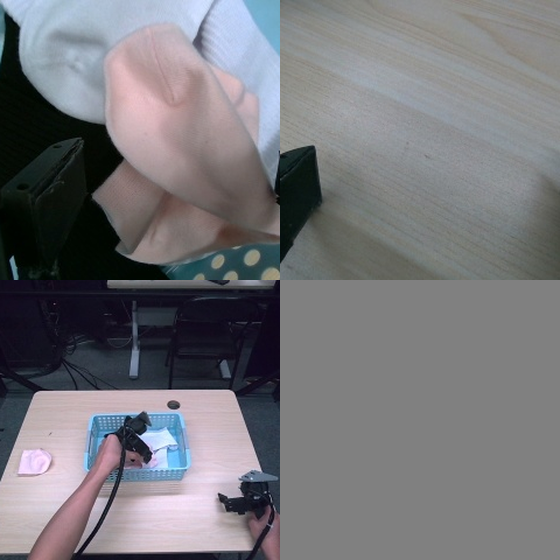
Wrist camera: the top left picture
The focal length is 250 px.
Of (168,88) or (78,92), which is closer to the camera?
(168,88)

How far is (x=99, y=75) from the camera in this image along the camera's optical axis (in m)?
0.121

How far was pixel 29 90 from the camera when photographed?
133 millimetres

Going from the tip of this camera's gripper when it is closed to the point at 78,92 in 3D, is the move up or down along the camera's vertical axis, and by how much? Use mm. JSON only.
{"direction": "up", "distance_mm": 30}

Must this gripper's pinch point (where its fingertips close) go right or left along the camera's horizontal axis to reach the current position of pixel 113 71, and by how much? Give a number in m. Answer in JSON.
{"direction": "left", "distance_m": 0.028}

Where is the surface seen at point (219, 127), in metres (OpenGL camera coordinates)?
(0.026, 0.004, -0.081)

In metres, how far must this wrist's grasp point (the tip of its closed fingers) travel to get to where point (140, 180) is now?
0.022

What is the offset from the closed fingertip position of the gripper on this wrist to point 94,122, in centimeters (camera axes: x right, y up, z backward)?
(-4.1, 1.7, -1.7)

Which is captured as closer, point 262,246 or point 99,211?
point 262,246

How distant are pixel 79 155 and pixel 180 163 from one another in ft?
0.119

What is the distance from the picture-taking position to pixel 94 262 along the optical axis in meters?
0.145

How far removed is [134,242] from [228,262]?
53 millimetres

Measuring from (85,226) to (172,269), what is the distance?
0.188 feet

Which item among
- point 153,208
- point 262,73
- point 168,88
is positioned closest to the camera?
point 168,88

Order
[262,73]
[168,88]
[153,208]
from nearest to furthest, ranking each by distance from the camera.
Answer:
[168,88] < [153,208] < [262,73]

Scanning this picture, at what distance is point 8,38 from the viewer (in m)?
0.138

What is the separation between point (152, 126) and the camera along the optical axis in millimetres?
95

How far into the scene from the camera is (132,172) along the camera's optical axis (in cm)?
11.6

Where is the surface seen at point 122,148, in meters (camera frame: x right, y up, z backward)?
(-0.006, -0.003, -0.097)

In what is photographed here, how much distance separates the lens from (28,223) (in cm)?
6.5

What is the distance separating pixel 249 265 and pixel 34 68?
0.140 metres

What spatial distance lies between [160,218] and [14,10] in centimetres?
12.6

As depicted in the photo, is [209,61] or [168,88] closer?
[168,88]

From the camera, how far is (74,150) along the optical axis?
9.1 cm

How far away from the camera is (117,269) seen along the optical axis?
0.146 metres

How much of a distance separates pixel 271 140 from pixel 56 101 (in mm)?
121

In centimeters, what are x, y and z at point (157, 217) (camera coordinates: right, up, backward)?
(0.9, -3.9, -12.6)
